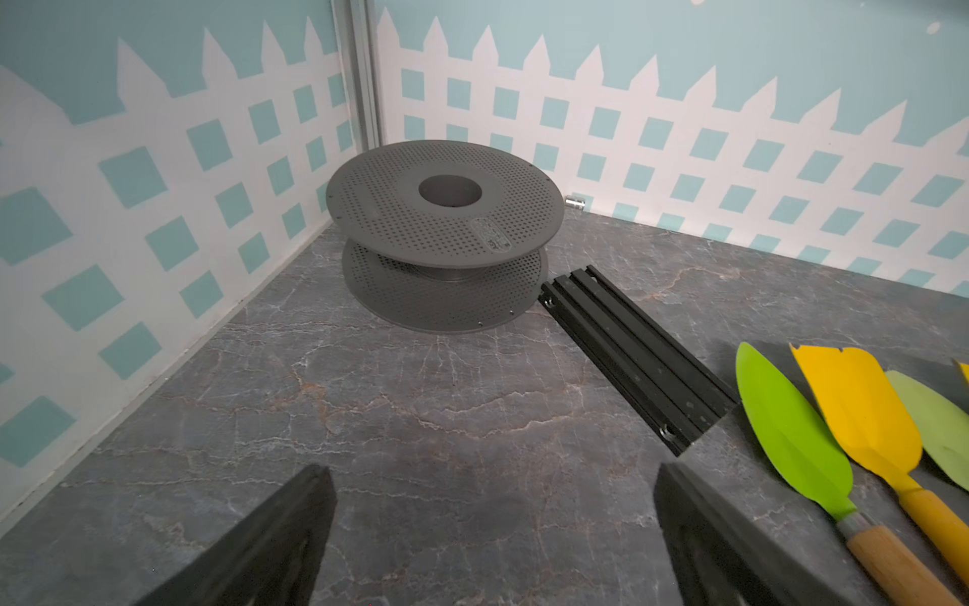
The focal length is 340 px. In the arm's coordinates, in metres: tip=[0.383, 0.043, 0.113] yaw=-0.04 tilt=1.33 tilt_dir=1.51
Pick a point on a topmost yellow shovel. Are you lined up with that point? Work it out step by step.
Topmost yellow shovel: pixel (866, 415)
Going straight down, the gripper lands at: (468, 579)
Offset right in the image ≈ 0.284 m
Offset up in the image ≈ 0.092 m
Image right, in the arm's axes = (cos(yaw), sin(yaw)) = (cos(-0.04), sin(-0.04)) = (0.999, -0.040)
Image up, in the arm's axes = (-sin(yaw), cos(yaw)) = (0.040, 0.999)
Move = offset right × image right + offset up × image up = 0.284 × (0.999, -0.040) + 0.092 × (0.040, 0.999) = (0.287, 0.081) m
Goal = tip + move = (0.383, 0.043) + (0.287, 0.081) = (0.670, 0.124) m
Distance to move = √(0.287² + 0.081²) = 0.298 m
Lined up (within 0.02 m)? 0.298 ≥ 0.02, so no
